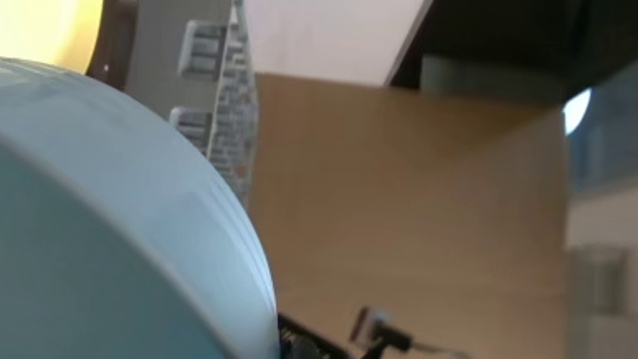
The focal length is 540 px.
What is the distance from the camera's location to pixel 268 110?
3.845 ft

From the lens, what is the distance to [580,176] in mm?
2603

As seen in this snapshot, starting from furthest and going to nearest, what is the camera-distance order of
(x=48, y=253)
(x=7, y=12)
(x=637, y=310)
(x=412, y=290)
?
(x=637, y=310) → (x=412, y=290) → (x=7, y=12) → (x=48, y=253)

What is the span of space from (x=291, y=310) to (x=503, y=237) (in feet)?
1.510

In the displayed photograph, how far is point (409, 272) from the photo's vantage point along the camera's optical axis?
112.7 cm

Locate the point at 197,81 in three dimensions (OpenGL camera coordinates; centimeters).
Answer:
(-12.2, 9.7, -52.5)

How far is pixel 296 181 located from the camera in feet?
3.769

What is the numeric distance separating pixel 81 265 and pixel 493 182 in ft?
3.692

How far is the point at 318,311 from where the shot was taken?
1106 mm

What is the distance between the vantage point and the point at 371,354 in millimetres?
552

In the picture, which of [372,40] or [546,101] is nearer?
[372,40]

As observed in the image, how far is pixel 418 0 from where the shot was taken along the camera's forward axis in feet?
2.831

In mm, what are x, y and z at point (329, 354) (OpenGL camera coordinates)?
(9, -165, -511)

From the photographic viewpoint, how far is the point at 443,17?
37.96 inches

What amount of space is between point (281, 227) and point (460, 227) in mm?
370

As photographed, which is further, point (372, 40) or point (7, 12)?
point (372, 40)

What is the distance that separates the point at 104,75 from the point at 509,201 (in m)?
0.915

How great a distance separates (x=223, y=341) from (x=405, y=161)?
1117 mm

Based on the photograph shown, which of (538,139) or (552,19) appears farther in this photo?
(538,139)

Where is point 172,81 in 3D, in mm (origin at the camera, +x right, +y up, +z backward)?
(-146, 97, -522)

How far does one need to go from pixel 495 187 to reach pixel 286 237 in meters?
0.447

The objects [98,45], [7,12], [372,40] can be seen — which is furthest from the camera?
[372,40]

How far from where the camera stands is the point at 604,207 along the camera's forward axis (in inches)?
96.95
